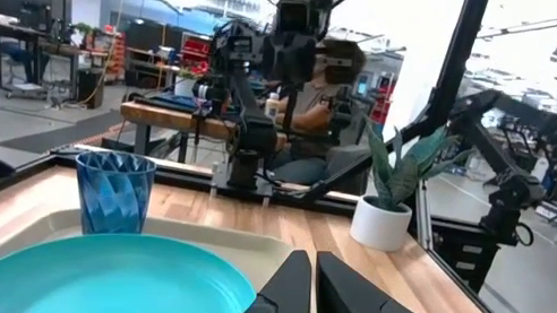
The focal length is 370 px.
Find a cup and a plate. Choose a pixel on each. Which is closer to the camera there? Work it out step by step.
Cup: at (116, 174), depth ~ 42.0 cm
Plate: at (95, 287), depth ~ 37.7 cm
Comparison: 37.7 < 42.0
Closer to the camera: plate
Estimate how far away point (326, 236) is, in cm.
65.7
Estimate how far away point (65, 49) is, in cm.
460.5
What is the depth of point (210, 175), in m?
0.800
